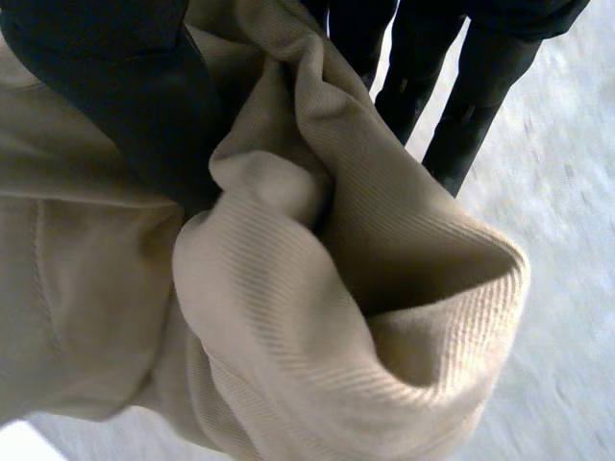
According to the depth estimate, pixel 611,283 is 24.4 inches from the camera.
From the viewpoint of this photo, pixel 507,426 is 22.0 inches away.
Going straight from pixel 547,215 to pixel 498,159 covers 4.8 inches.
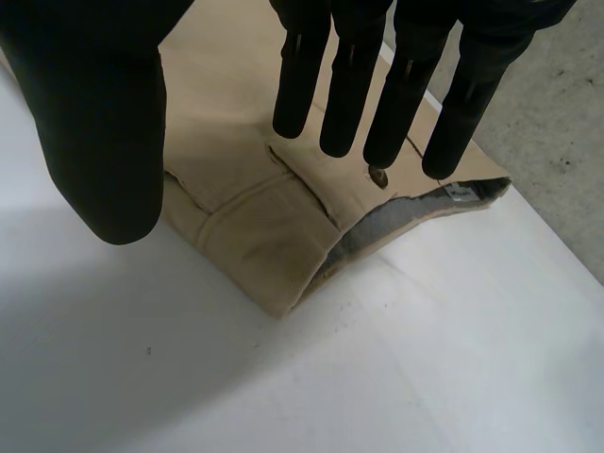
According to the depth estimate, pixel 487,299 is 10.4 inches from the camera.
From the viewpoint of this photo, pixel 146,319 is 4.5 inches away.
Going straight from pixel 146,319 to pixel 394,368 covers 4.2 inches.
